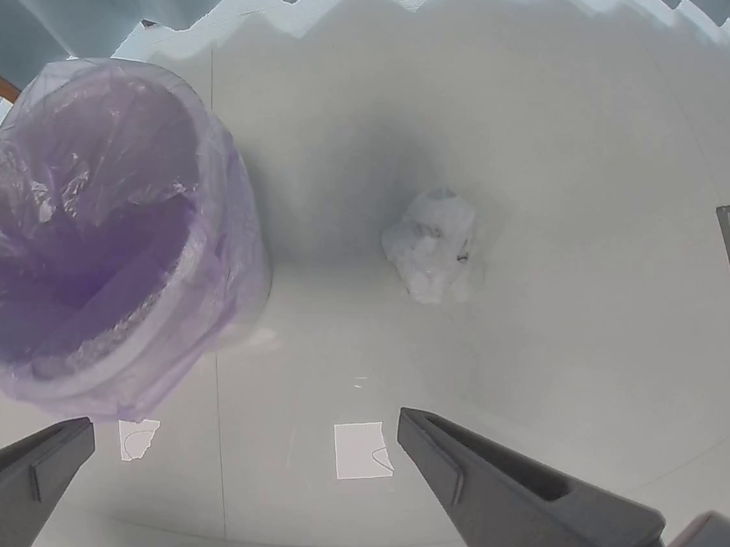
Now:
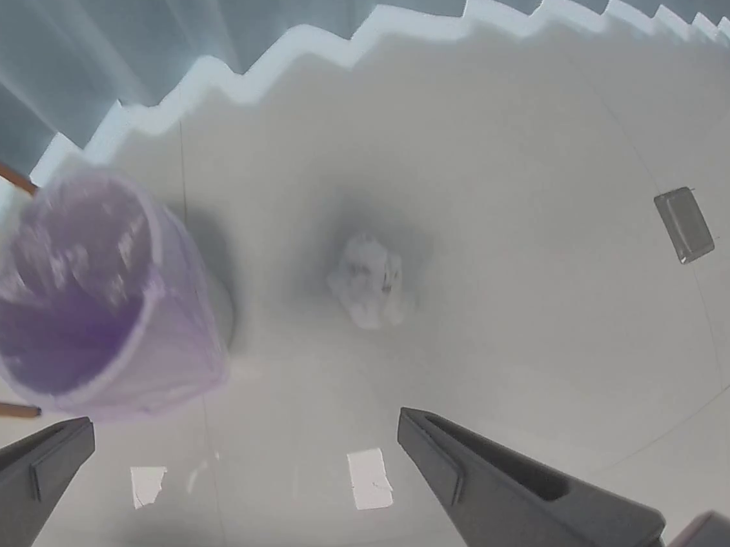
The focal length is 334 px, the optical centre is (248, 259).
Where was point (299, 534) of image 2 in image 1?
[313, 530]
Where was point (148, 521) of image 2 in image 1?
[139, 497]
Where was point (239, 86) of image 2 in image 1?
[286, 15]
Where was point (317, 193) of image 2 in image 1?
[371, 140]
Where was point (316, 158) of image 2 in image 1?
[372, 101]
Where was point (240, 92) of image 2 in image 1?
[286, 22]
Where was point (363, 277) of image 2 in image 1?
[432, 240]
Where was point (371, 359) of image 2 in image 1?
[420, 340]
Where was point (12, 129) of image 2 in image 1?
[19, 44]
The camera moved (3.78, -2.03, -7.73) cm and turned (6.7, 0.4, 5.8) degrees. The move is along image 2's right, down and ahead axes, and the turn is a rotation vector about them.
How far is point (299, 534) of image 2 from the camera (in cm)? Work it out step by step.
In image 1: (313, 530)
Lens distortion: too large to triangulate
Depth ≈ 34.8 cm
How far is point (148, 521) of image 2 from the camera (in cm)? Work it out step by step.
In image 1: (139, 497)
Lens distortion: too large to triangulate
Depth ≈ 40.6 cm
